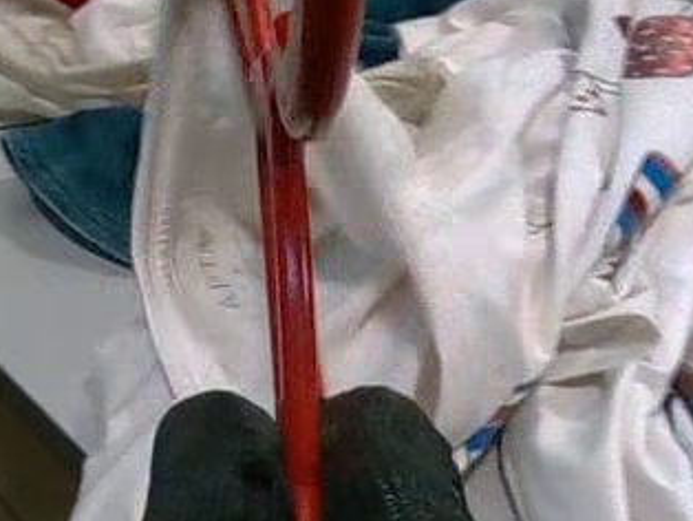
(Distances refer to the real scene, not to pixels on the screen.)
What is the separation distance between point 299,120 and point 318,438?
3.3 cm

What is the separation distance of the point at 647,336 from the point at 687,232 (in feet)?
0.220

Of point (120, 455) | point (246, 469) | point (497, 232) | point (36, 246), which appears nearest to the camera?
point (246, 469)

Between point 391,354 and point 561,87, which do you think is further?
point 561,87

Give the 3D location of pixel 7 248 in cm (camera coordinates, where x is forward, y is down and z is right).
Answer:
(37.9, -0.6, -14.9)

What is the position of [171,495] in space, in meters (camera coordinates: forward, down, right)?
(0.074, 0.020, -0.015)

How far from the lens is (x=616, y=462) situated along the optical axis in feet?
0.864

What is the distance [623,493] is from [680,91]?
0.176 meters

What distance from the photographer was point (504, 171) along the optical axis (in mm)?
330

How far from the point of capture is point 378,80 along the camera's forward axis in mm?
394

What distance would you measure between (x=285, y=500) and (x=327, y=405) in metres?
0.018

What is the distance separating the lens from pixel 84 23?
50.2cm

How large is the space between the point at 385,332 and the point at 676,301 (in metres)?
0.112

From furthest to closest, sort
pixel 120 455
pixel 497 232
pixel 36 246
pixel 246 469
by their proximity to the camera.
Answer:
pixel 36 246, pixel 497 232, pixel 120 455, pixel 246 469

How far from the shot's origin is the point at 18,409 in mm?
311

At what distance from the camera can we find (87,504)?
0.233m

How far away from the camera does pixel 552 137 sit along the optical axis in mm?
356

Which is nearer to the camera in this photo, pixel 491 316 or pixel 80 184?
pixel 491 316

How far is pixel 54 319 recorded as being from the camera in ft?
1.119

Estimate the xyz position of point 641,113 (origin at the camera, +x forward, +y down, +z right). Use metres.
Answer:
(0.353, -0.054, 0.110)

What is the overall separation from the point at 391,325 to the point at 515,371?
4.1 cm

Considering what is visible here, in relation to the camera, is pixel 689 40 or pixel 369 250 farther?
pixel 689 40

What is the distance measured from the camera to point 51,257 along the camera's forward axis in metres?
0.377
